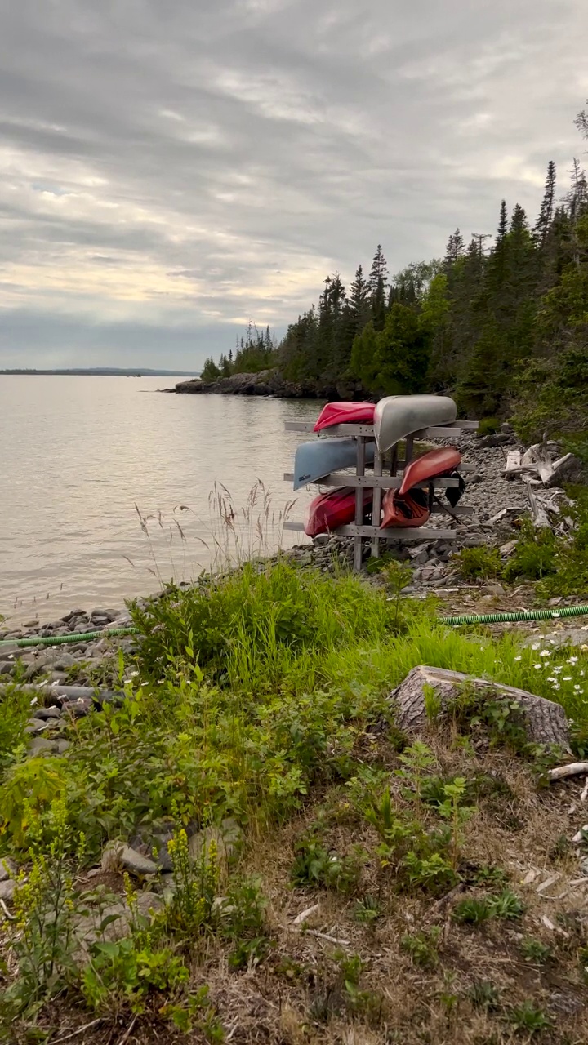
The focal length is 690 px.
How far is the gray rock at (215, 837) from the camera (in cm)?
315.0
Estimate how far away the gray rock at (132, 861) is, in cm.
305.9
